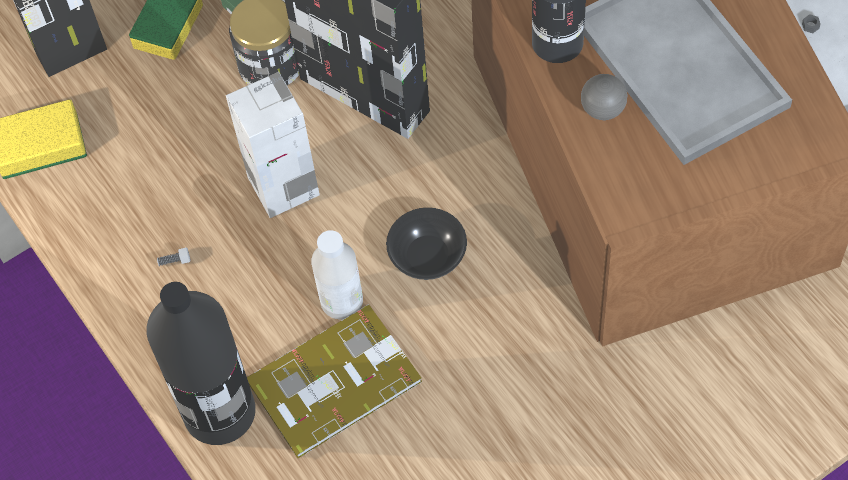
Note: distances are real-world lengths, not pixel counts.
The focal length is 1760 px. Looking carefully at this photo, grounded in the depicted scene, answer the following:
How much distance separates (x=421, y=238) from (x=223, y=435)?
356 millimetres

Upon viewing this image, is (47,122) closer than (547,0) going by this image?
No

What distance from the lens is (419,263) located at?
2.193 meters

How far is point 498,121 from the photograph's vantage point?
2.291 metres

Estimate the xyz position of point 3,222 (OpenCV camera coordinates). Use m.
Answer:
(-0.700, -0.029, 2.936)

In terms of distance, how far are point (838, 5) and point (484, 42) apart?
1.451ft

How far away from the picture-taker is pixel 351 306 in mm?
2144

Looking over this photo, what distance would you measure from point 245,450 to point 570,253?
0.454 m

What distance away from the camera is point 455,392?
2.112 meters

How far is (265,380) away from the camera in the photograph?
2119 millimetres

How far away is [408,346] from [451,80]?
389 mm

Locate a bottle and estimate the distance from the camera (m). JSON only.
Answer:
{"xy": [201, 364], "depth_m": 1.900}

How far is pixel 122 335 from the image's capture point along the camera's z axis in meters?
2.170

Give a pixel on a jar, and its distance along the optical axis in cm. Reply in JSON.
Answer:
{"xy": [263, 40], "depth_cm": 224.3}

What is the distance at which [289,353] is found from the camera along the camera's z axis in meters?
2.135

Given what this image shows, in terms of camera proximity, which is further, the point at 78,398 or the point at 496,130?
the point at 78,398

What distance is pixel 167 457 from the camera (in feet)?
9.311

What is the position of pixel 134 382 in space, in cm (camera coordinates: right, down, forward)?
(-35.1, 17.3, 213.9)
